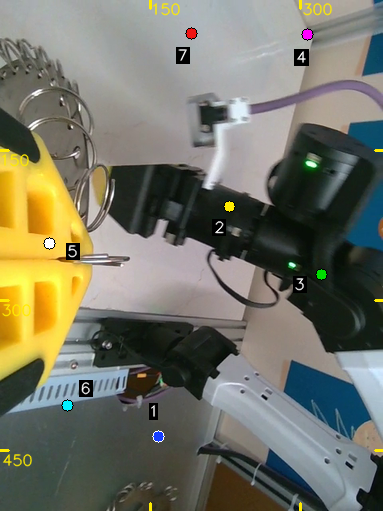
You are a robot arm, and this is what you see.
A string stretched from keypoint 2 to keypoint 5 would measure 19.7cm.
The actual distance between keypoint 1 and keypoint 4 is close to 94.2cm.
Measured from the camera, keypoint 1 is 57.7cm away.
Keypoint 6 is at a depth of 42.0cm.
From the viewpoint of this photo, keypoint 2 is 25.2cm away.
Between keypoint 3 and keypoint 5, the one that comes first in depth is keypoint 5.
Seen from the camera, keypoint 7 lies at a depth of 47.3cm.
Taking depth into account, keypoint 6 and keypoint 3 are 37.5cm apart.
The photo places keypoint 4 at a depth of 74.0cm.
